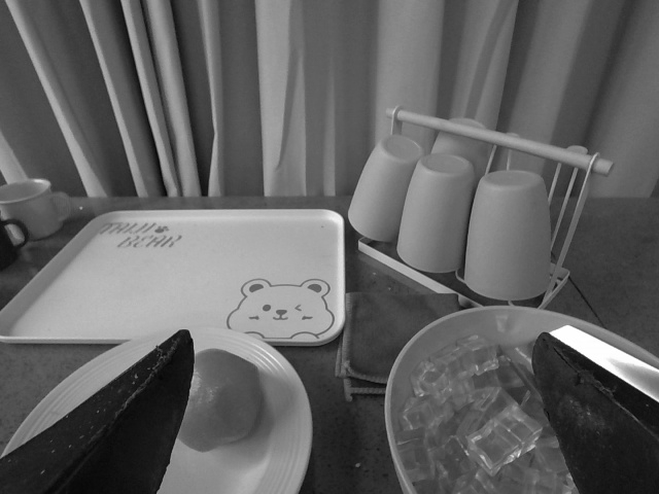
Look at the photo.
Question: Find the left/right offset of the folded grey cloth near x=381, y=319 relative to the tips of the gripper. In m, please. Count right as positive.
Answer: +0.045

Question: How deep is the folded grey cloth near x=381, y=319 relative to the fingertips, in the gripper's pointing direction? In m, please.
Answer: 0.259

